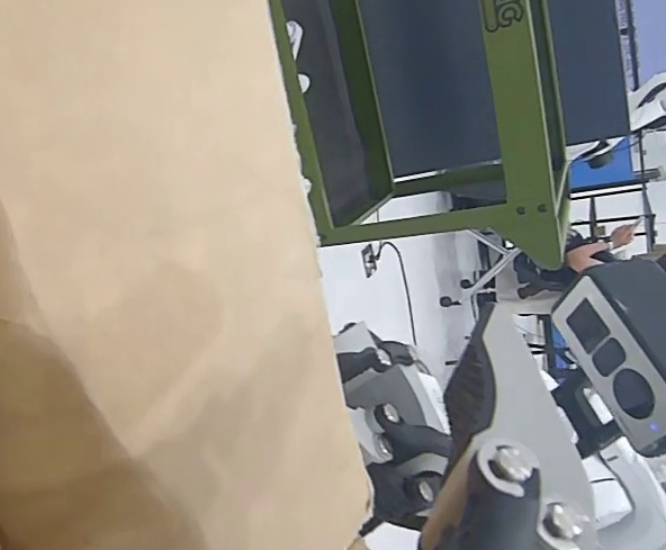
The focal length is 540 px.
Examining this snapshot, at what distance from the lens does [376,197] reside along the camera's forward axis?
1191 mm

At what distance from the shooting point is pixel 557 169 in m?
1.02

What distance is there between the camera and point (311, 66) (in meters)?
0.99

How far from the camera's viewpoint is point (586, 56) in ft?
3.89

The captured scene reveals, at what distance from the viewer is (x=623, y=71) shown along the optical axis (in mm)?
1185

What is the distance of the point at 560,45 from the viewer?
1.19 meters

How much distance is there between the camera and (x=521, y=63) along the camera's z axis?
73.1 cm

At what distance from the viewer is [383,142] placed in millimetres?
1186

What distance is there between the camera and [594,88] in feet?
3.94

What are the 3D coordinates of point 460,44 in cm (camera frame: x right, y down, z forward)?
(24.6, -45.2, 112.7)

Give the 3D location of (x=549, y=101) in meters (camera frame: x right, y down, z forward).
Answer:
(0.376, -0.305, 1.043)
